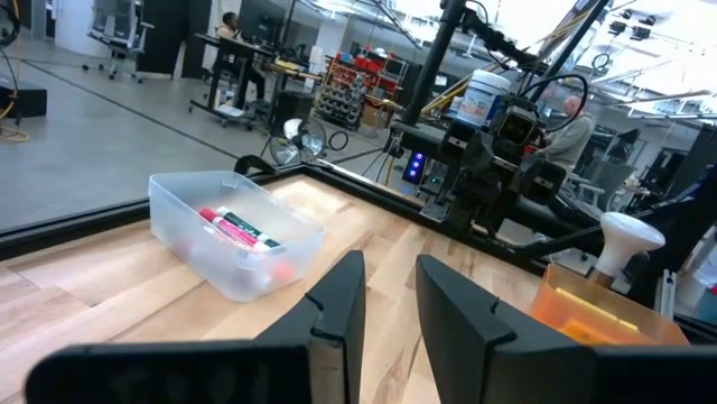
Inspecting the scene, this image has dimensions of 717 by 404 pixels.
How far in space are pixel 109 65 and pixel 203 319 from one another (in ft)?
18.225

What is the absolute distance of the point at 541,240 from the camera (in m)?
0.686

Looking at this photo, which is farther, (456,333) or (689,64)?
(689,64)

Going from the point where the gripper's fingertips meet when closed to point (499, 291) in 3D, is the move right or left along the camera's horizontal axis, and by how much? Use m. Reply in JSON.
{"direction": "right", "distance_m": 0.179}

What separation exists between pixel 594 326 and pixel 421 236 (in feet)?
0.864

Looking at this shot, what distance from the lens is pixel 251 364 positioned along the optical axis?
0.117 ft

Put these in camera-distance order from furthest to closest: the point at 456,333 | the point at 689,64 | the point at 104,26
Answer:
1. the point at 104,26
2. the point at 689,64
3. the point at 456,333

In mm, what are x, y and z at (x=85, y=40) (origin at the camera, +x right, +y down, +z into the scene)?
(-3313, -1971, 4309)

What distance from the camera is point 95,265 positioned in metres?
0.338

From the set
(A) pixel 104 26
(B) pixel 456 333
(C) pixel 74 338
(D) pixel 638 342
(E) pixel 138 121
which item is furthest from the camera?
(A) pixel 104 26

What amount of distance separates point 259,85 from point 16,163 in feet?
8.043

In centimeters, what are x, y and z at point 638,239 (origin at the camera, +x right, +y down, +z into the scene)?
(44.2, 5.5, 57.4)

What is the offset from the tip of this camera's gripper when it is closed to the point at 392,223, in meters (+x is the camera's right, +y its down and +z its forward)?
(0.041, 0.011, 0.494)

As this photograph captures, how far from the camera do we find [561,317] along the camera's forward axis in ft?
1.574

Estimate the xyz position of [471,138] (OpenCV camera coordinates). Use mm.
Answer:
(170, -104, 563)

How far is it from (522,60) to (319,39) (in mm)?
4226

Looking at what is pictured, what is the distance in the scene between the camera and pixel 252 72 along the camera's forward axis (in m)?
4.082

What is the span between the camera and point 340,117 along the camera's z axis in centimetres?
422.6

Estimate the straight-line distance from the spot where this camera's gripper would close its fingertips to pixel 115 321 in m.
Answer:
0.284

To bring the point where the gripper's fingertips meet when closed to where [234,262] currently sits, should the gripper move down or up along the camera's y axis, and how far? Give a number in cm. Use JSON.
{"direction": "down", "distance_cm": 3.5}

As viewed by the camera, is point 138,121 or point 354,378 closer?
point 354,378

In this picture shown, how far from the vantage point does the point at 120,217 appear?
0.409 m

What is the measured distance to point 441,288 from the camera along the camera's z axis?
0.268 ft

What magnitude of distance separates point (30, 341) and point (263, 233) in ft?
0.766

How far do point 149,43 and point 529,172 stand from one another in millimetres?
4952

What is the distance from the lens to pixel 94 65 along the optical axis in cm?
440.9

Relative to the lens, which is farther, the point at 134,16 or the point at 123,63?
the point at 123,63
